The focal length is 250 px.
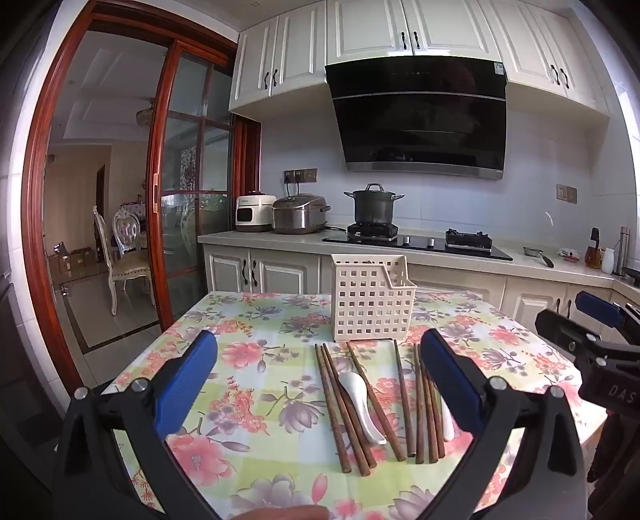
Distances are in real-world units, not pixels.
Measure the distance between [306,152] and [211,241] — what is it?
0.859m

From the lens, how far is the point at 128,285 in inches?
105.83

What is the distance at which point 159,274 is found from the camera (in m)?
1.202

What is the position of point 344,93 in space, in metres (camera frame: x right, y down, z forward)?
(0.131, -0.878, 1.054)

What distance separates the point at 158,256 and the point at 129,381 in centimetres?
112.9

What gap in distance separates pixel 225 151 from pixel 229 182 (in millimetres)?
243

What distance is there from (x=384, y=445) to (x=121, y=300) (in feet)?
10.535

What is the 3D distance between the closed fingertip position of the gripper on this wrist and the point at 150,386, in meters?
0.089

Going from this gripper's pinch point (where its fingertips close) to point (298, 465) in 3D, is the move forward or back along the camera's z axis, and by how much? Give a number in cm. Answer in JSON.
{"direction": "forward", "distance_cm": 5.5}

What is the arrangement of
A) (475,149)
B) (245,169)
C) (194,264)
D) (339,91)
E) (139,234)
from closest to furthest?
(475,149) → (339,91) → (194,264) → (245,169) → (139,234)

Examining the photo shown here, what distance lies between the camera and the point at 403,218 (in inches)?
54.13

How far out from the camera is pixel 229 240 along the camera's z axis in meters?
1.211

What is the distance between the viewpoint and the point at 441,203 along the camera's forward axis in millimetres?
1257

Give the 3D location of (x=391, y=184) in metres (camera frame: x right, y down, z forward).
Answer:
(0.425, -0.466, 1.362)

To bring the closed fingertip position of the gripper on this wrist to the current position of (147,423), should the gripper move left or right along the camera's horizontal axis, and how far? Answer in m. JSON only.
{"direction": "left", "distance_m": 0.049}

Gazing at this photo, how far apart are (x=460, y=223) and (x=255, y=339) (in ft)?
4.172

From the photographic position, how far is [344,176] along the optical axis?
58.26 inches

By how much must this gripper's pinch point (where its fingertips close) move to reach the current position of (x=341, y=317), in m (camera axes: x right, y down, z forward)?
(0.038, 0.058, 0.289)

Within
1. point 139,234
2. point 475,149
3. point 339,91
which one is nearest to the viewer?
point 475,149

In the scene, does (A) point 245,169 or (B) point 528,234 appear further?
(A) point 245,169

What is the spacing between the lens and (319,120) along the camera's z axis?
1466 millimetres

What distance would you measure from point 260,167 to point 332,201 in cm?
66.3

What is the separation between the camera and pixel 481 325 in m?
0.465

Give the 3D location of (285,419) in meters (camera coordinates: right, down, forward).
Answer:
(-0.039, 0.186, 0.251)

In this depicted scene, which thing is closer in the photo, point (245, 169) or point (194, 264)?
point (194, 264)

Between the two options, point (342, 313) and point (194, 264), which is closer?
point (342, 313)

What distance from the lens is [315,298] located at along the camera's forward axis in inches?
25.65
